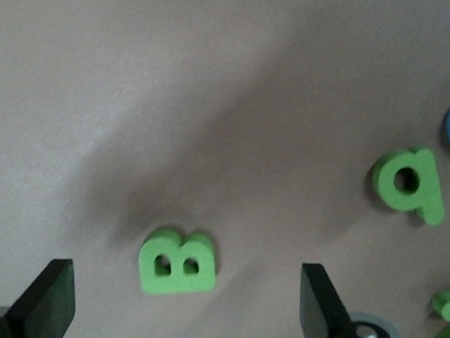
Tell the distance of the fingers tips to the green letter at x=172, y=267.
19 mm
